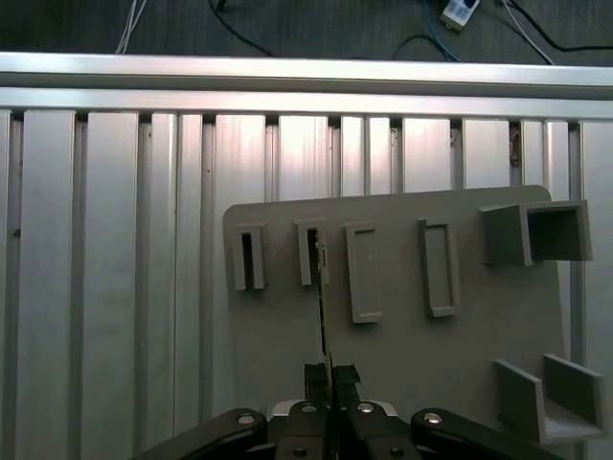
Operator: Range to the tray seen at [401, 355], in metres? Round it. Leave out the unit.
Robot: 0.23
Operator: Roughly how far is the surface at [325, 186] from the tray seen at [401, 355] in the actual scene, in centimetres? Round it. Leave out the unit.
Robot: 11
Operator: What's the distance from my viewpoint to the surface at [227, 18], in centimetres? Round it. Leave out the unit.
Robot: 109
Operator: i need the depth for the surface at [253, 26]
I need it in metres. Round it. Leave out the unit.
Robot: 1.09
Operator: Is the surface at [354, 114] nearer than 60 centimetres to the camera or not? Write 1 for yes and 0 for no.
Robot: 1
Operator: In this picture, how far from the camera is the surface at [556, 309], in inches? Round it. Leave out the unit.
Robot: 9
